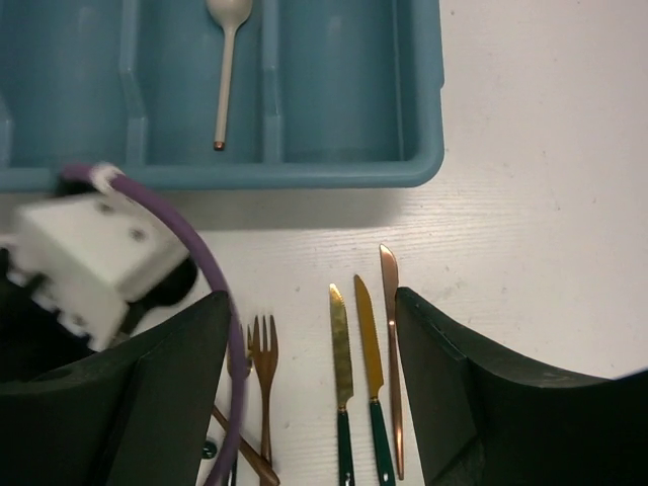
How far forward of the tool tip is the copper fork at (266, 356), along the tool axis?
7.7 centimeters

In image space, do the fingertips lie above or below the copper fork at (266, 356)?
above

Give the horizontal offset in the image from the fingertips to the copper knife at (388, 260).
right by 6.6 centimeters

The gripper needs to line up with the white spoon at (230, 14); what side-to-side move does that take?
left by 8.6 centimeters

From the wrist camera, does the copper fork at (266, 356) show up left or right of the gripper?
left

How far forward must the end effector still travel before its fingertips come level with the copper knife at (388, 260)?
15.4 centimeters

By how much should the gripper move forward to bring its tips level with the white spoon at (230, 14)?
34.1 centimeters

